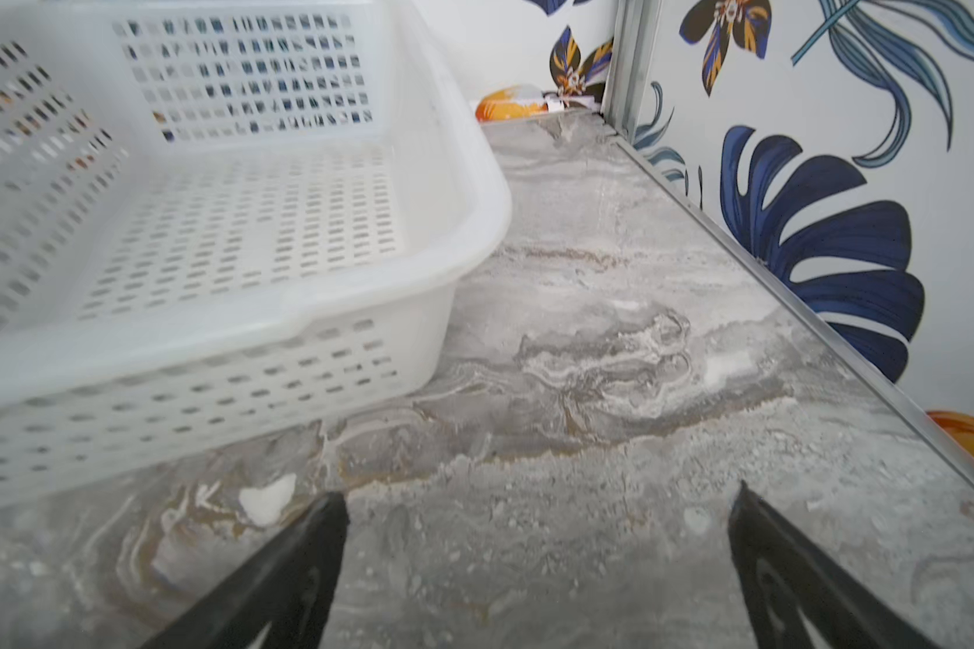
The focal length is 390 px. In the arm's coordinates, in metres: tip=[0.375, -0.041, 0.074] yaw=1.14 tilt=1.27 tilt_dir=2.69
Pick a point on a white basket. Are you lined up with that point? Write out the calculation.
White basket: pixel (241, 222)
Spot straight below the gripper: (531, 589)
Gap right in the picture ≈ -0.215 m
Gap up in the picture ≈ 0.199 m
Picture right, in the arm's axes = (cos(yaw), sin(yaw)) = (cos(1.14), sin(1.14)) = (0.418, 0.909)
Picture up, in the arm's axes = (-sin(yaw), cos(yaw)) = (-0.909, 0.418)
Move = gap right × picture right + gap up × picture up = -0.215 × (0.418, 0.909) + 0.199 × (-0.909, 0.418) = (-0.271, -0.112) m
New position = tip + move = (0.375, -0.041) + (-0.271, -0.112) = (0.104, -0.153) m
Length of the move = √((-0.271)² + (-0.112)²) = 0.293 m
Lined up (within 0.02 m)? 0.293 ≥ 0.02, so no
